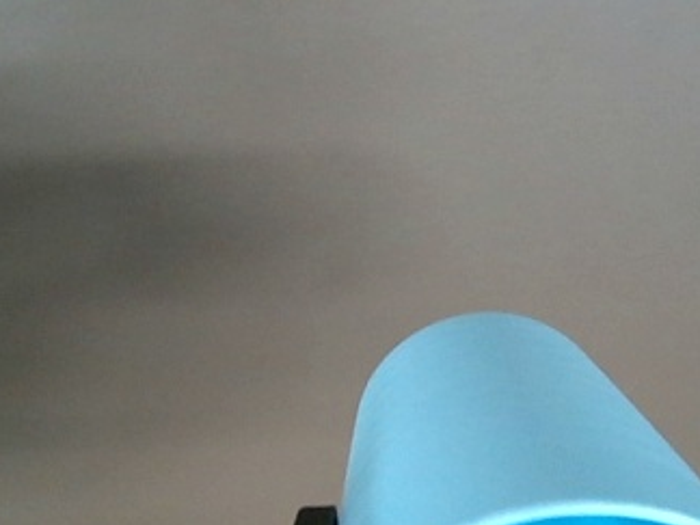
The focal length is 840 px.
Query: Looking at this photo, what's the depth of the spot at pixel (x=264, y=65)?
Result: approx. 0.420 metres
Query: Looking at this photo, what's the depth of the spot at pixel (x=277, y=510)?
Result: approx. 0.534 metres
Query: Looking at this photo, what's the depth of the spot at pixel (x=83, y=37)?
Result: approx. 0.419 metres
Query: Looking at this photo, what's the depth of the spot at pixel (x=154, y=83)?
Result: approx. 0.427 metres
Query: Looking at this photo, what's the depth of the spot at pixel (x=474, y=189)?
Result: approx. 0.441 metres
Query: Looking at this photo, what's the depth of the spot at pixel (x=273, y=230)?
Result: approx. 0.456 metres
